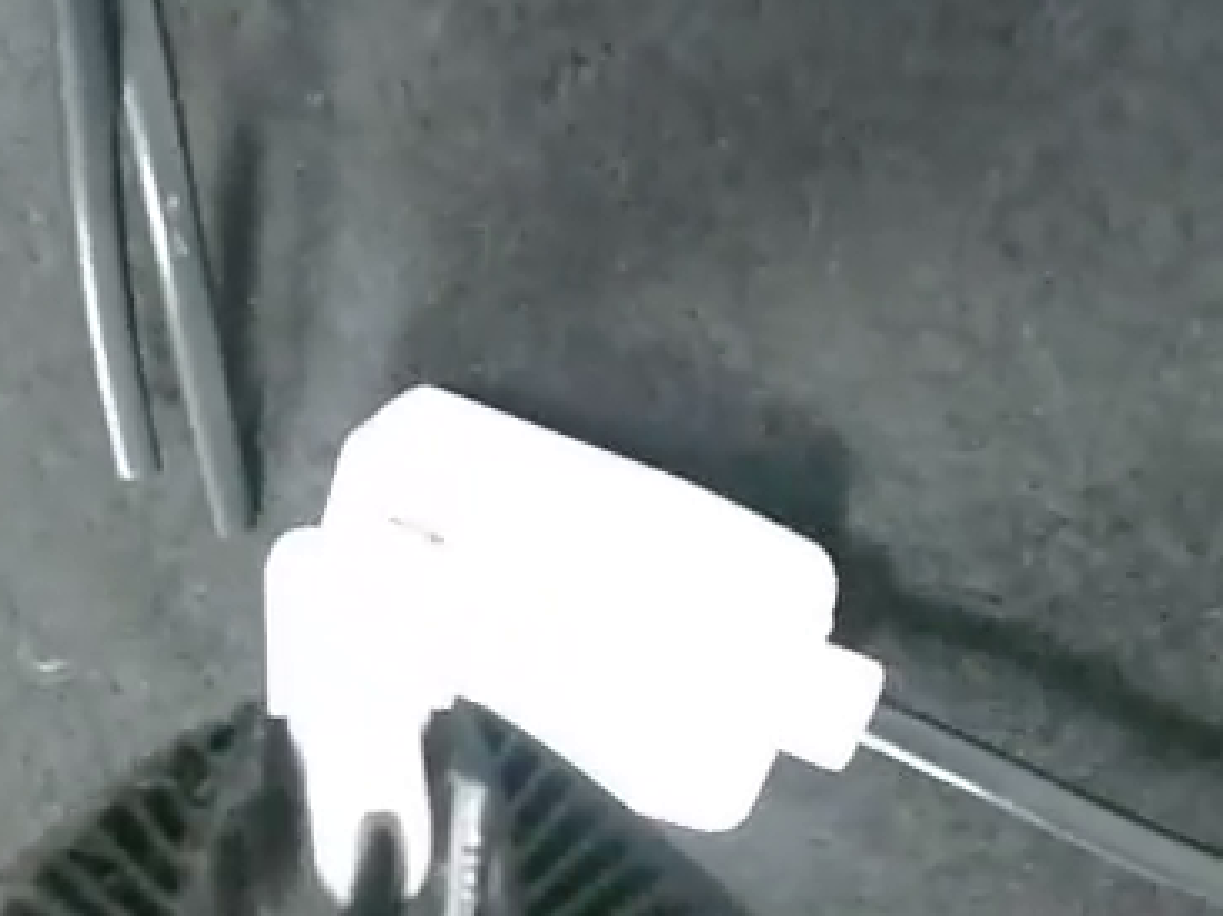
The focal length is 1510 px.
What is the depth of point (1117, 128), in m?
0.13
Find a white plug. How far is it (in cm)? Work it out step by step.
Location: (519, 569)
Edges: (272, 665), (830, 560)
Size in the image = √((830 - 272)² + (665 - 560)²) = 568 px
True size ≈ 5.4 cm
Distance = focal length · true size / size in the image = 1510 · 5.4 / 568 = 14.4 cm
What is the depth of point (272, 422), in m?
0.16
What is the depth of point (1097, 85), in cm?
13.1
